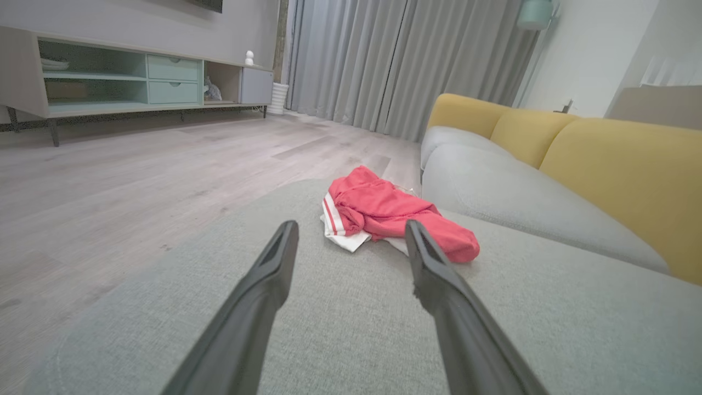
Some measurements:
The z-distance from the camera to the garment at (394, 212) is 0.3 meters.
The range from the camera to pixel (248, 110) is 3.2 meters.
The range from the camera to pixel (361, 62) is 3.5 meters.
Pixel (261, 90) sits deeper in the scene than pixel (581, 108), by 0.9 meters.
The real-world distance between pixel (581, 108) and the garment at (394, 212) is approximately 2.3 meters.
